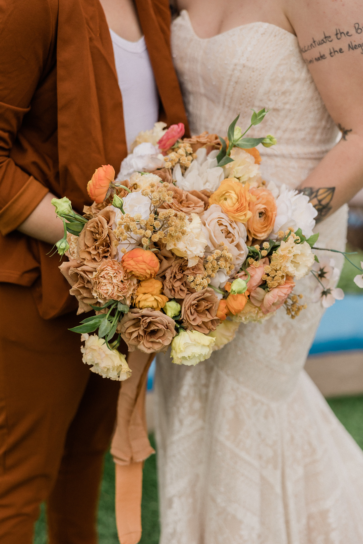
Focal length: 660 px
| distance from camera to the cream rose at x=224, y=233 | 38.4 inches |
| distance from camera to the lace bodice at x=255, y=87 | 46.7 inches |
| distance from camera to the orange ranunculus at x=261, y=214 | 40.4 inches |
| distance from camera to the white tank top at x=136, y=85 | 47.4 inches |
